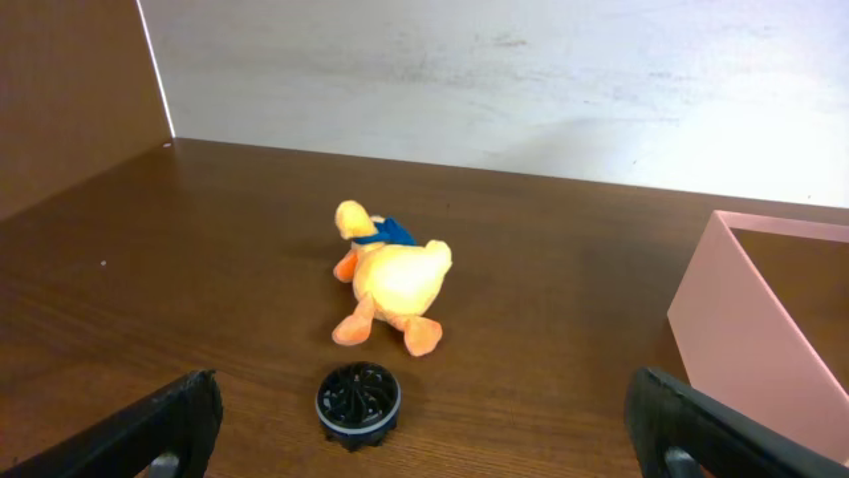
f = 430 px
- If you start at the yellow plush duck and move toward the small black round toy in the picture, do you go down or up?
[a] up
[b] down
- b
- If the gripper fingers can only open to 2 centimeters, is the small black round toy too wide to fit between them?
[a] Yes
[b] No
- a
